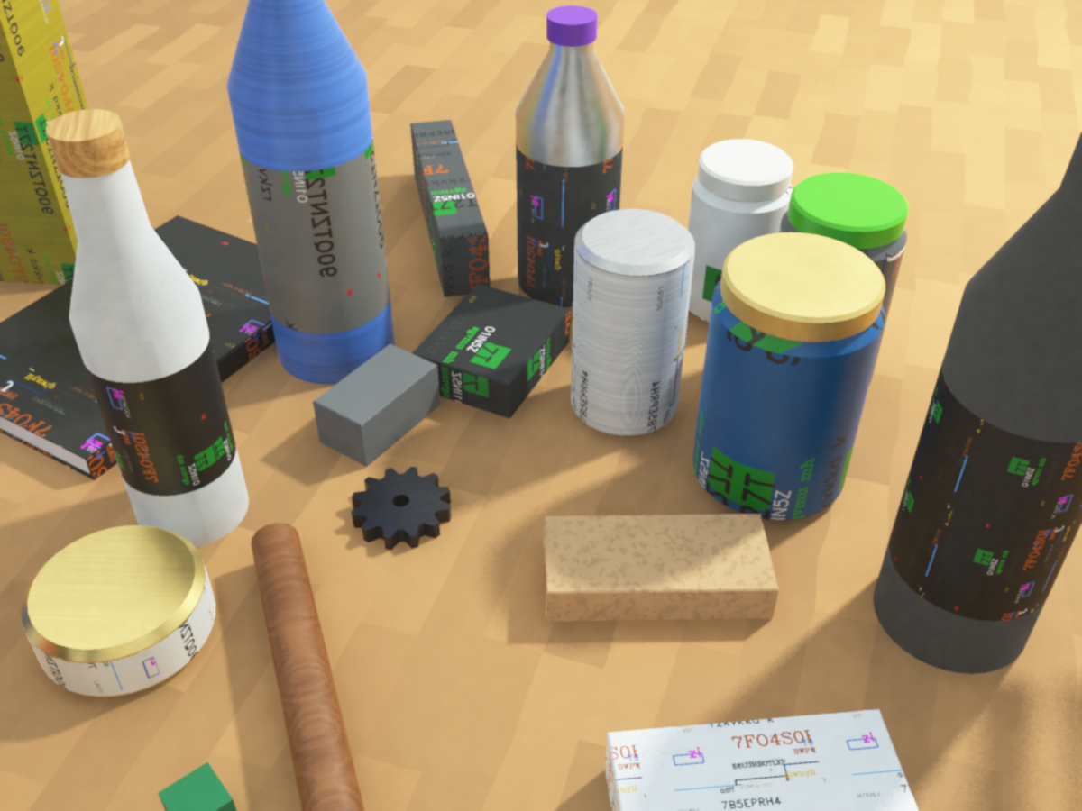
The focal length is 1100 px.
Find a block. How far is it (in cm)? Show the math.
Pixel: (377, 404)
Edges: (326, 445), (427, 360)
Apparent size = √((427 - 326)² + (445 - 360)²) = 132 px
Real size ≈ 7.8 cm
Distance from the camera = focal length × real size / apparent size = 1100 × 7.8 / 132 = 65.0 cm
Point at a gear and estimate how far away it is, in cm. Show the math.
Pixel: (401, 507)
Edges: (352, 510), (450, 506)
Apparent size = √((450 - 352)² + (510 - 506)²) = 98 px
Real size ≈ 5.3 cm
Distance from the camera = focal length × real size / apparent size = 1100 × 5.3 / 98 = 59.5 cm
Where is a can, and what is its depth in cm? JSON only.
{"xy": [119, 610], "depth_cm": 51.7}
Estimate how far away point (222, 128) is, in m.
0.972
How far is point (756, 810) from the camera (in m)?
0.446
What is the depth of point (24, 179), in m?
0.731
